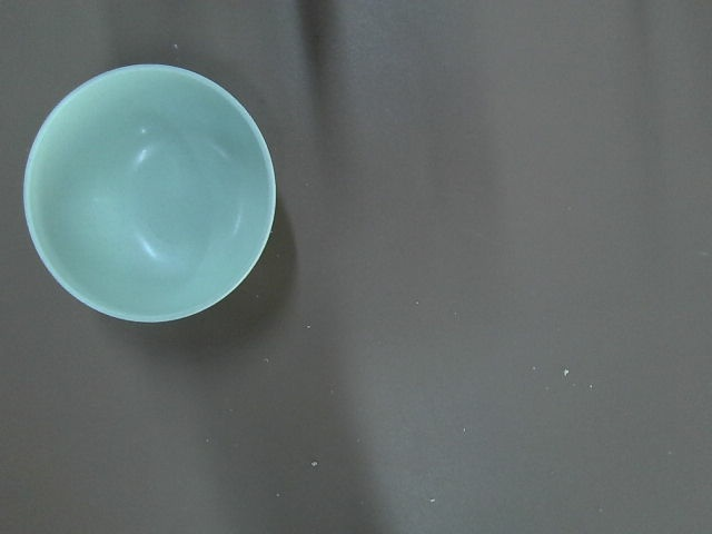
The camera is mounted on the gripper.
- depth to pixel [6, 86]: 32.7 centimeters
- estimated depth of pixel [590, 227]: 31.6 centimeters
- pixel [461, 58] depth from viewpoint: 31.6 centimeters
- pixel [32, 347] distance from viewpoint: 33.0 centimeters
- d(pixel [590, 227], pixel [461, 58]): 13.1 centimeters
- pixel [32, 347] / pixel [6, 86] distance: 16.9 centimeters
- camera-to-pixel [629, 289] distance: 31.6 centimeters
